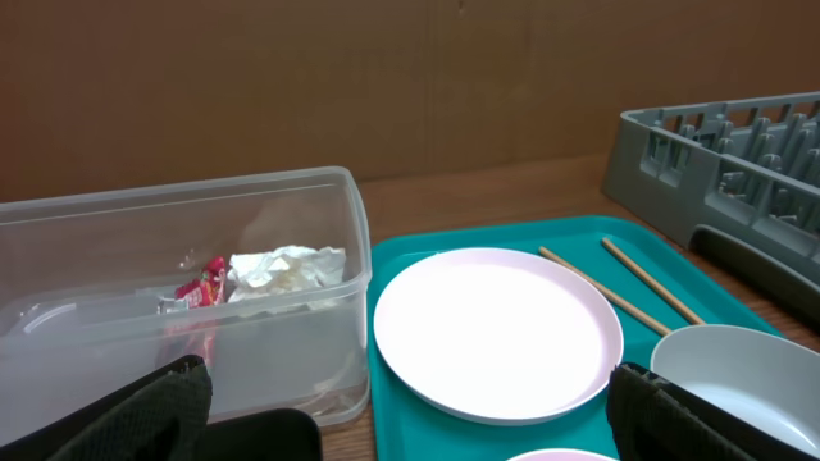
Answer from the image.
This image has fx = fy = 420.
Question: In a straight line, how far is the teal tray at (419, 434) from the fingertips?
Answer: 19.5 cm

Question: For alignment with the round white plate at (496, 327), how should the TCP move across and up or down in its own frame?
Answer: right: 6.9 cm; down: 14.7 cm

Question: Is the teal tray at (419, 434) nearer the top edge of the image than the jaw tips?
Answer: no

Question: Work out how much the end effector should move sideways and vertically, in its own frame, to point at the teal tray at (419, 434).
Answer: right: 0.6 cm; down: 16.1 cm

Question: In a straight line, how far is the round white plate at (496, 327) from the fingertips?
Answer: 25.8 cm

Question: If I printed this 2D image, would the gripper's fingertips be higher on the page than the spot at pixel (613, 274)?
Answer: no

